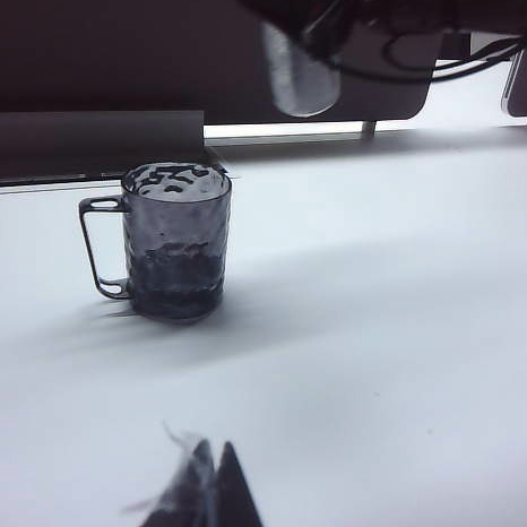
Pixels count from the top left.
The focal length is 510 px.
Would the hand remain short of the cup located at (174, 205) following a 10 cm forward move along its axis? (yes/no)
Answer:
yes
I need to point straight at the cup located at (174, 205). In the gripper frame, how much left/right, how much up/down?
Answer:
5.1 cm left; 5.3 cm down
